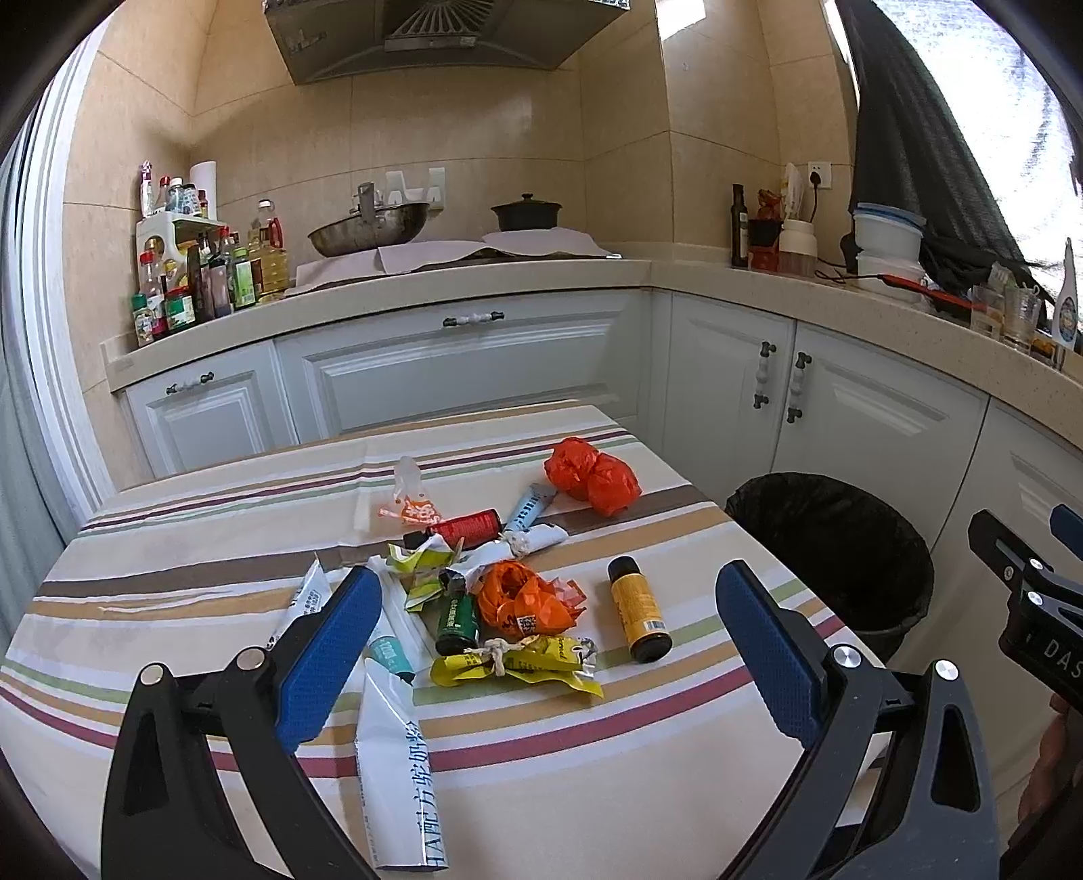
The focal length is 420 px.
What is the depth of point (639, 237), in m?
1.04
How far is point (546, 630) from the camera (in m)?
0.21
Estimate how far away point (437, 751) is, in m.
0.16
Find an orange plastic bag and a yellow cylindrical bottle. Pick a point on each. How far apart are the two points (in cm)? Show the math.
Orange plastic bag: at (516, 603), depth ~ 21.2 cm
Yellow cylindrical bottle: at (648, 637), depth ~ 19.6 cm
Offset in the image plane ~ 7.1 cm
Depth offset = 21.2 - 19.6 = 1.6 cm
Straight-line distance = sqrt(offset in the image plane**2 + depth offset**2) = sqrt(7.1**2 + 1.6**2) = 7.3 cm
